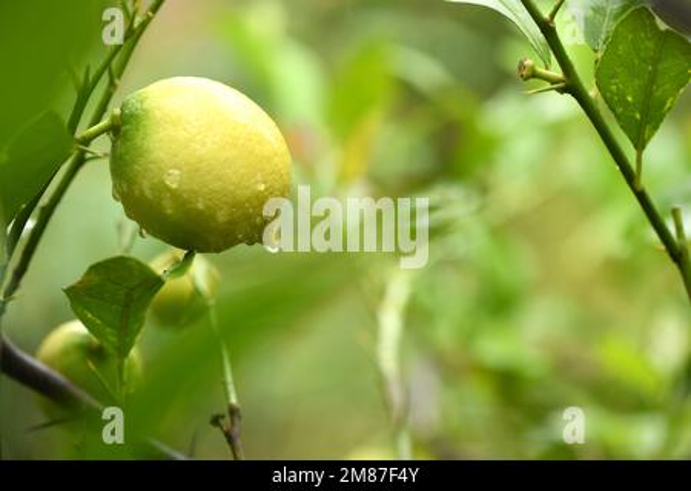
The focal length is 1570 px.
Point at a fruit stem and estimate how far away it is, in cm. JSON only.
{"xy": [100, 129], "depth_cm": 54.5}
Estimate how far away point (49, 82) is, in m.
0.347
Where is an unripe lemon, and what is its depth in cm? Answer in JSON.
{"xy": [197, 163], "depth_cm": 52.9}
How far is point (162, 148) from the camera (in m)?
0.529
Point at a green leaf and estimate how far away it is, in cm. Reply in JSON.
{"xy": [114, 301], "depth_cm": 57.0}
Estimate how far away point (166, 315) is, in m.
0.683
